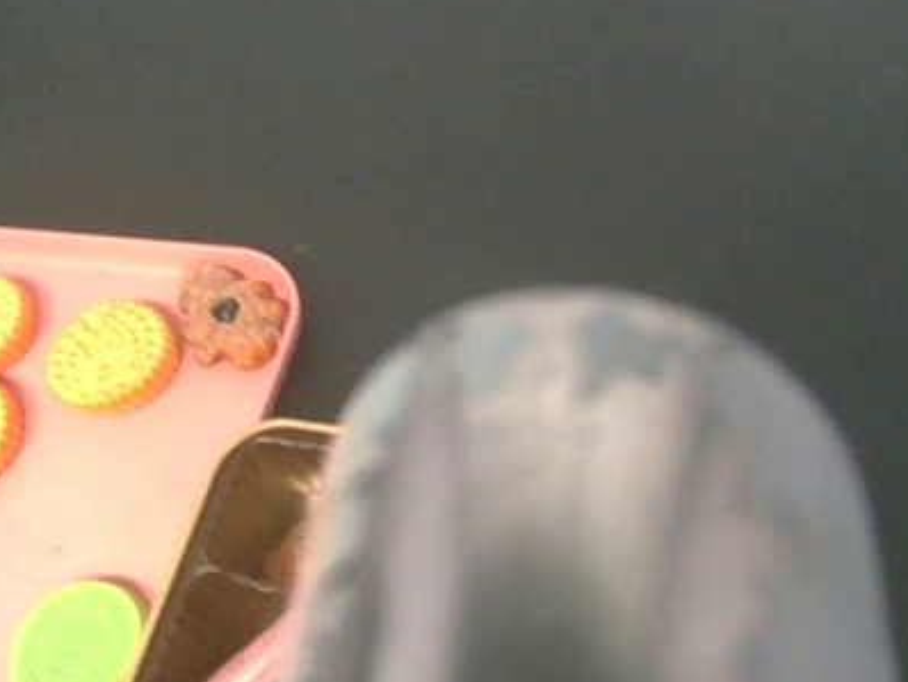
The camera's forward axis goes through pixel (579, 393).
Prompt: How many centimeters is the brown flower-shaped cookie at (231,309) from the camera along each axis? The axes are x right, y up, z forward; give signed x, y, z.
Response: (-13.2, 3.2, 37.6)

